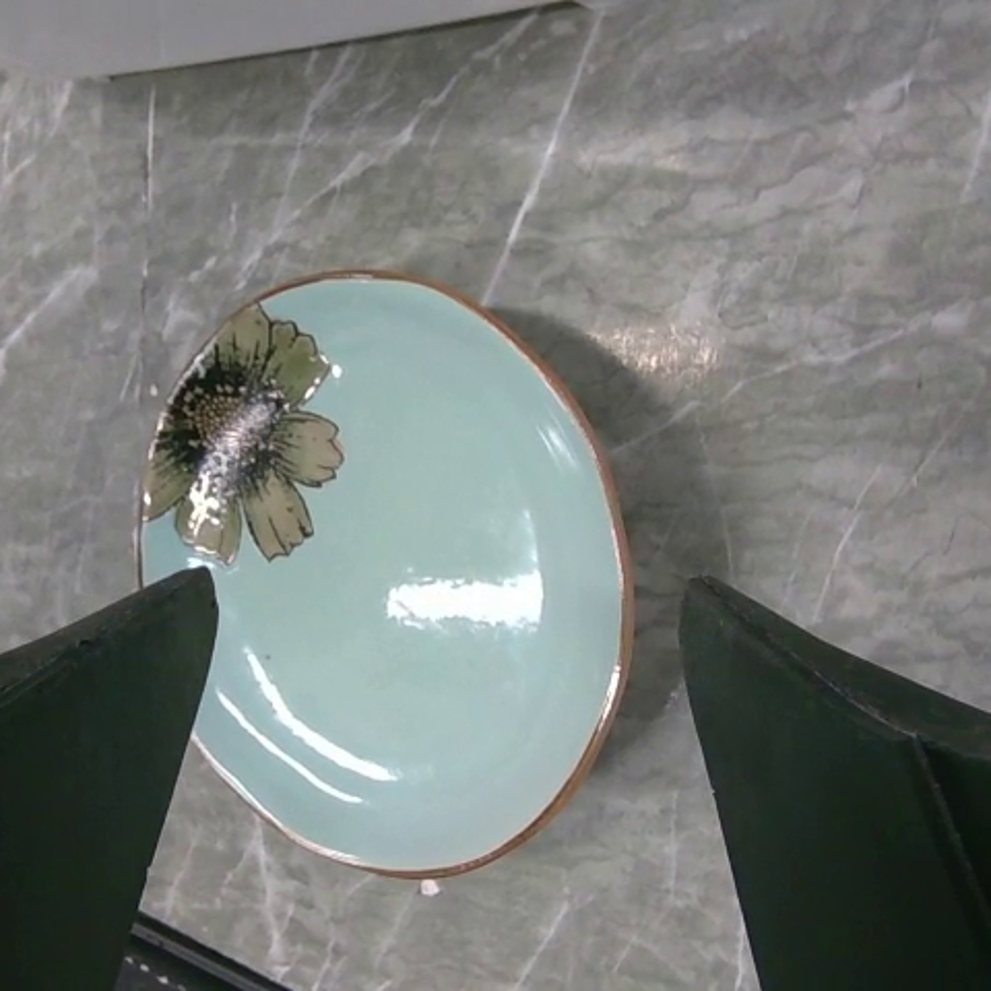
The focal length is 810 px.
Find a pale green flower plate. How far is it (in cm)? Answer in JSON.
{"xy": [413, 599], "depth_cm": 27.2}
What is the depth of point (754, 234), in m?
0.24
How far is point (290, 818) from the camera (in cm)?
28.6
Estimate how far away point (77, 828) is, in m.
0.10
